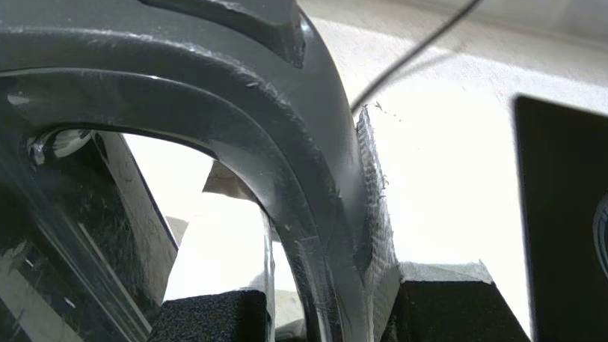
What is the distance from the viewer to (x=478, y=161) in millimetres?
485

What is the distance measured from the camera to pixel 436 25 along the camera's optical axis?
565 mm

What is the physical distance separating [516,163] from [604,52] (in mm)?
188

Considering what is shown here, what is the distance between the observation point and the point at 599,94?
1.870 ft

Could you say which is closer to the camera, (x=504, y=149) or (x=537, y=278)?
(x=537, y=278)

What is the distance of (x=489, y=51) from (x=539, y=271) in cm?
26.9

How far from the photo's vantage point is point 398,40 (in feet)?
1.853

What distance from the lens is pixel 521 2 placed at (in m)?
0.527

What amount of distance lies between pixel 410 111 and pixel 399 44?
0.321ft

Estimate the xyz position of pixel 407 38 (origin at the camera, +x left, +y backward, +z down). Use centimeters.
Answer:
(-11.9, -56.5, -15.3)

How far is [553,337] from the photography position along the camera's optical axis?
38.3cm

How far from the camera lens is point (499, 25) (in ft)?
1.823

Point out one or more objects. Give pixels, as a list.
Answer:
- grey loop handle (209, 63)

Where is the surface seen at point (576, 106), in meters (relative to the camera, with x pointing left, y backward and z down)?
(-0.299, -0.552, -0.071)

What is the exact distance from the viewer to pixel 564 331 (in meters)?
0.387

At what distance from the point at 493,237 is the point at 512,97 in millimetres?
192
